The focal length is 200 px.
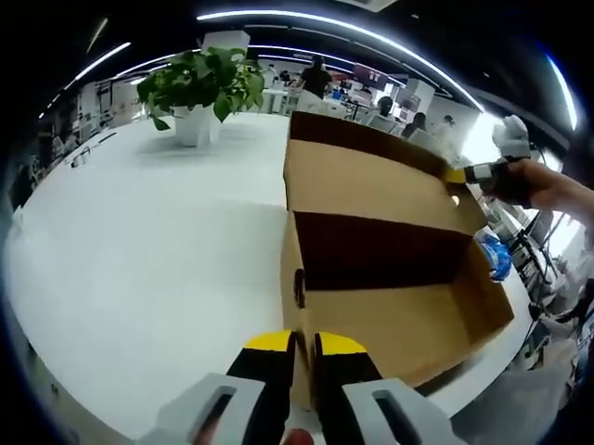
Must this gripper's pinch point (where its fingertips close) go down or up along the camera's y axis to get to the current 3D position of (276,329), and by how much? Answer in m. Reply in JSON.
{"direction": "down", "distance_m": 0.039}

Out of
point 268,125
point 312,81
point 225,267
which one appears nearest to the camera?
point 225,267

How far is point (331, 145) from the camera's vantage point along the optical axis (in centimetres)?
26.0

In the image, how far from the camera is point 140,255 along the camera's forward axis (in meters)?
0.192

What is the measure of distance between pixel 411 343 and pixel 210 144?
2.033 feet

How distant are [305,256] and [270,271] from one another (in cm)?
6.5

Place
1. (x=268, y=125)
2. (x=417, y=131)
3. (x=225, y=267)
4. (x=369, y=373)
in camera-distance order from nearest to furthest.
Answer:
(x=369, y=373)
(x=225, y=267)
(x=268, y=125)
(x=417, y=131)

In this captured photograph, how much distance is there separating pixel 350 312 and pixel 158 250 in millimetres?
249

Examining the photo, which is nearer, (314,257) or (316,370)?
(316,370)

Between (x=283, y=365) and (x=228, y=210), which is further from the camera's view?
(x=228, y=210)

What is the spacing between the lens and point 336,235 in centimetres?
17.2

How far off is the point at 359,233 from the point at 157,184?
38.0 cm

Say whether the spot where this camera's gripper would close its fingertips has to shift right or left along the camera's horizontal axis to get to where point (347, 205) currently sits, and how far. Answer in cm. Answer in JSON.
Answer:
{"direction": "right", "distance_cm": 4.3}

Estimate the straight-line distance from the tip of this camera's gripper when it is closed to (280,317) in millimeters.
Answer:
76

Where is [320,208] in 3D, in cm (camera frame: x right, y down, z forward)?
(1.4, -2.9, 17.5)

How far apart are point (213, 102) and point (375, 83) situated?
3030mm

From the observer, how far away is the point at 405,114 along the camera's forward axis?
2623 millimetres

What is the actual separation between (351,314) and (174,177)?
1.311 ft

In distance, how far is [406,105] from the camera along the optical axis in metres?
2.479

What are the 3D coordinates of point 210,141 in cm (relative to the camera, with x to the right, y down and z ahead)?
(-26.9, -28.1, 45.4)

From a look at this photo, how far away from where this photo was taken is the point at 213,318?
17.2 cm

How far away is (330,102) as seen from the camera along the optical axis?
231.3cm

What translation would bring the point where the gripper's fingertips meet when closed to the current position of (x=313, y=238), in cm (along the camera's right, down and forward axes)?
(0.9, -5.2, 4.7)

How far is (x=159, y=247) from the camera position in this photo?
20.9 cm

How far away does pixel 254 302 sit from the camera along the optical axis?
0.645 feet

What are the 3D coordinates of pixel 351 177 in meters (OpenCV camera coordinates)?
(0.053, -0.073, 0.215)

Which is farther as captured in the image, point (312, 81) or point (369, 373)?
point (312, 81)
